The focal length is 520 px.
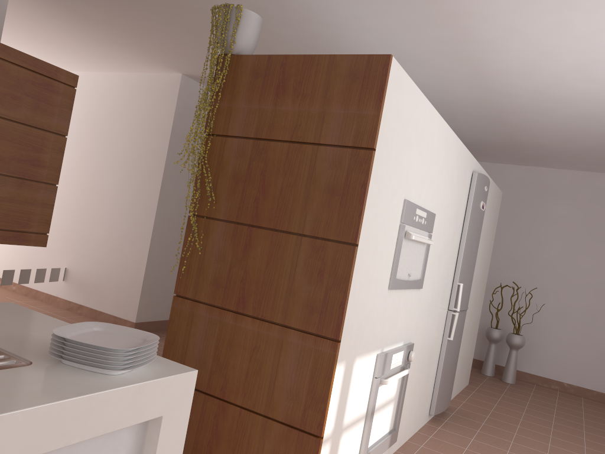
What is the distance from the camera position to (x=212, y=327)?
8.00ft

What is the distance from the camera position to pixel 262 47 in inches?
151

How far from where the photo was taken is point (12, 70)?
320cm

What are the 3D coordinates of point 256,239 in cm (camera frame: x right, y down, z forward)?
(-21, 5, 238)

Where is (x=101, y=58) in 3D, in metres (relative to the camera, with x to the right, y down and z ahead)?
(-1.90, -1.60, 4.97)

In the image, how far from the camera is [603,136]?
14.8 feet

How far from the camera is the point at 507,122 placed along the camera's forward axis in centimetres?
460

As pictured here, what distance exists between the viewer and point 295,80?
7.74 feet

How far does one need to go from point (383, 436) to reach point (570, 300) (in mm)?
4021

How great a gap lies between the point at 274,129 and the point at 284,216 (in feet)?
1.32

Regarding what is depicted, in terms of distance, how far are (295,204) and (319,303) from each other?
44 cm

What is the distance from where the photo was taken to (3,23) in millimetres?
3472

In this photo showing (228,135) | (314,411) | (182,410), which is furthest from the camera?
(228,135)

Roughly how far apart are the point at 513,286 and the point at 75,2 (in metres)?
5.34

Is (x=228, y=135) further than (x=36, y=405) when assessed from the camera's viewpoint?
Yes

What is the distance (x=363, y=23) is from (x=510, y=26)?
2.68 feet

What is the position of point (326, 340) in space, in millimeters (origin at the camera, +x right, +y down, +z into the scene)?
(99, 471, 2168)

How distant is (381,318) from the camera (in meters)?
2.58

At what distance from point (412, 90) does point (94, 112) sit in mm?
4102

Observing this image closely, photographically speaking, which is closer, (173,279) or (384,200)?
(384,200)

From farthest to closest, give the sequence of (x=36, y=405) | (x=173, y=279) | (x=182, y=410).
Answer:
(x=173, y=279), (x=182, y=410), (x=36, y=405)

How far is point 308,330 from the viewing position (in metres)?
2.21

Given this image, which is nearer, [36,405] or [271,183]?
[36,405]
